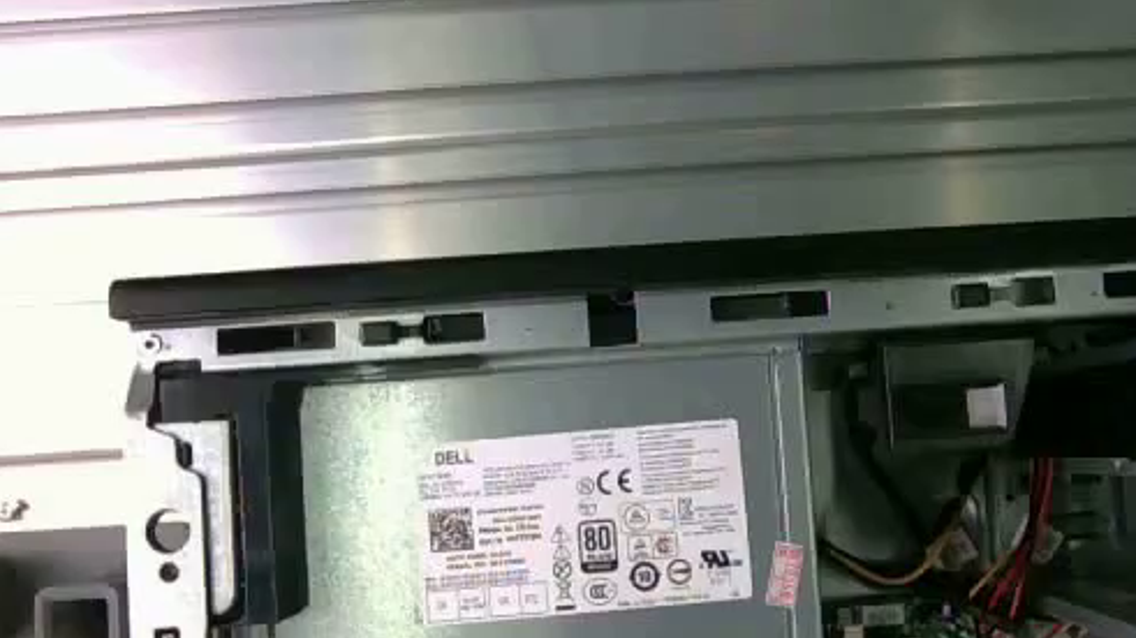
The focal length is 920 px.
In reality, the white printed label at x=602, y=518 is 4.2 cm wide.
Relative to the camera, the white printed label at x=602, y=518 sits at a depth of 21.5 cm.
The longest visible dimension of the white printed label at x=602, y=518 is 7.5 cm.
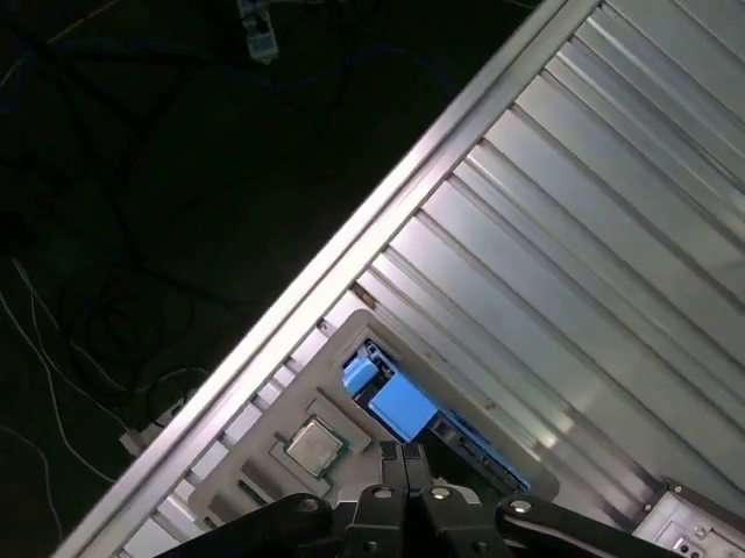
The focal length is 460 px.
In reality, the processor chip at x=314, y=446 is 3.5 cm wide.
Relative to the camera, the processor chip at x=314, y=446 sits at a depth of 34.7 cm.
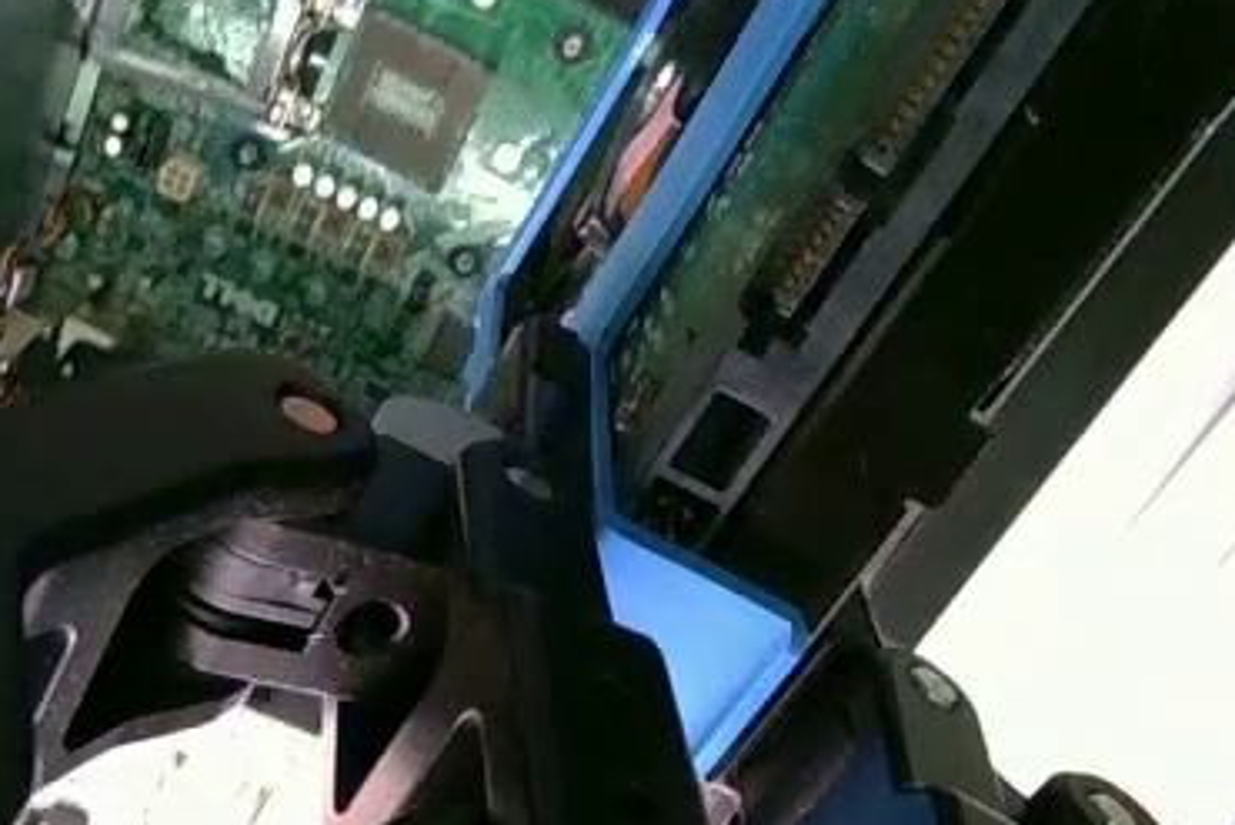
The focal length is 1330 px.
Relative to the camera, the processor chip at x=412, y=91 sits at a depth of 39.6 cm.
